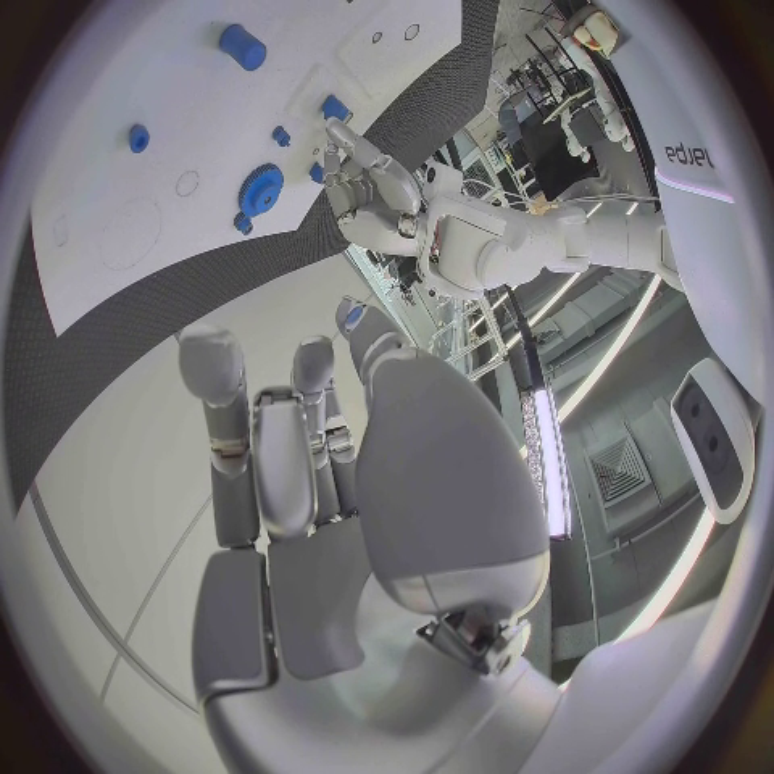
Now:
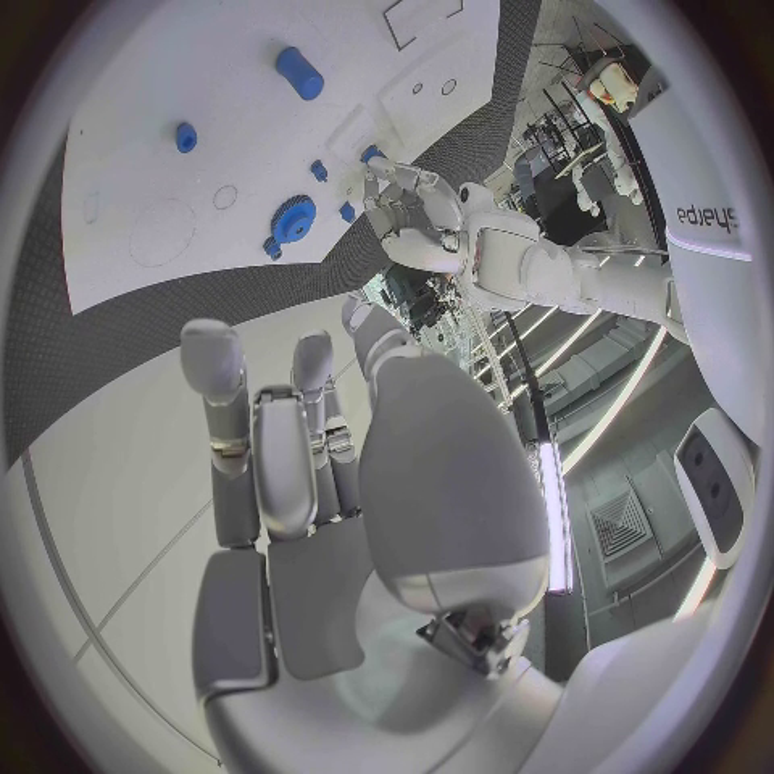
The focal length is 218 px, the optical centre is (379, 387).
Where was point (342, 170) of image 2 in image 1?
[306, 131]
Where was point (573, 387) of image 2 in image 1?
[568, 335]
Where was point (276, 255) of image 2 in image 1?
[247, 230]
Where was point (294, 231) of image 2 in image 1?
[262, 202]
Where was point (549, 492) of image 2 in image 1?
[545, 438]
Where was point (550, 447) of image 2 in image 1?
[545, 394]
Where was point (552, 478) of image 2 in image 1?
[548, 425]
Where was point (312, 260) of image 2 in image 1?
[286, 228]
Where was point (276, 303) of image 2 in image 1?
[256, 278]
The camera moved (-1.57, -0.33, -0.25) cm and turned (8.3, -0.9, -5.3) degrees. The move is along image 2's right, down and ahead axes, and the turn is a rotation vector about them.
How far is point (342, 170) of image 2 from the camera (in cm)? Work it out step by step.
In image 1: (306, 131)
Lens distortion: too large to triangulate
Estimated depth ≈ 21.9 cm
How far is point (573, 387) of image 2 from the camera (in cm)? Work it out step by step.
In image 1: (568, 335)
Lens distortion: too large to triangulate
Estimated depth ≈ 286.9 cm
